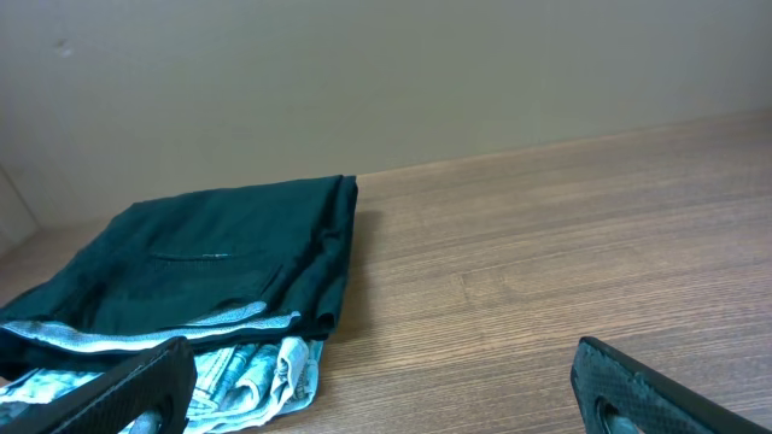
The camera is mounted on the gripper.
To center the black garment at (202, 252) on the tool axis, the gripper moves 17.9 centimeters left and 12.4 centimeters down.
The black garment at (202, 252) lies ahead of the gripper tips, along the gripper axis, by 25.3 centimeters.
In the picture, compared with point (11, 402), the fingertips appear higher.
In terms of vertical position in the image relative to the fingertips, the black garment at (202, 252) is further up.
